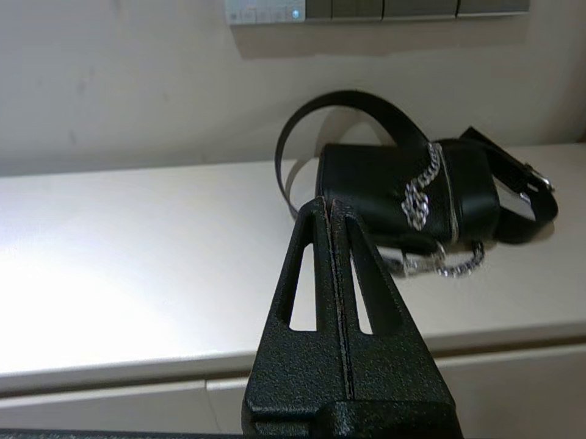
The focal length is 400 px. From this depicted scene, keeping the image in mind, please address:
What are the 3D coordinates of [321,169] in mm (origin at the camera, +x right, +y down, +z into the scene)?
(30, -54, 424)

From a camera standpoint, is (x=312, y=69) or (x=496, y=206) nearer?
(x=496, y=206)

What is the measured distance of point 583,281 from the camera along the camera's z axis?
371 mm

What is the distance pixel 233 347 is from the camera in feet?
1.08

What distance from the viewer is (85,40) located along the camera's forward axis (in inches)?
17.48

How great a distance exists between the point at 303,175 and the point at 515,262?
0.851 ft

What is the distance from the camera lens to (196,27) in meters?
0.44

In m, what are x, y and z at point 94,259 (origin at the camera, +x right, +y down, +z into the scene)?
(-0.203, 0.041, 0.403)

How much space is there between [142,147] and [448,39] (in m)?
0.41

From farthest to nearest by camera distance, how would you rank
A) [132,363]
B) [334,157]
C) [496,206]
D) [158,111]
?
[158,111] > [334,157] > [496,206] > [132,363]

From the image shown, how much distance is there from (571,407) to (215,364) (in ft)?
1.37

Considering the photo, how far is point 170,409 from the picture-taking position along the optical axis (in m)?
0.37

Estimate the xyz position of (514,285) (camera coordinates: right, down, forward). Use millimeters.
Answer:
(211, 62, 371)

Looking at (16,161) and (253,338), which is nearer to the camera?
(253,338)

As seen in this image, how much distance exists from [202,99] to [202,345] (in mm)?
309

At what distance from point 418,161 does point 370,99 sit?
12.4 cm

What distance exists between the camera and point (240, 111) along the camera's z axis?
0.51m

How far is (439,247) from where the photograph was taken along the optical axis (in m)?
0.38

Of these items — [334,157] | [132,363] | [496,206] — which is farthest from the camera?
[334,157]

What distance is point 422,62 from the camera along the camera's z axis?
0.48m

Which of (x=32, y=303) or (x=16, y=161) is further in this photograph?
(x=16, y=161)

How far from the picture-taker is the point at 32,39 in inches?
17.27

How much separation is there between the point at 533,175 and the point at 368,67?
228mm
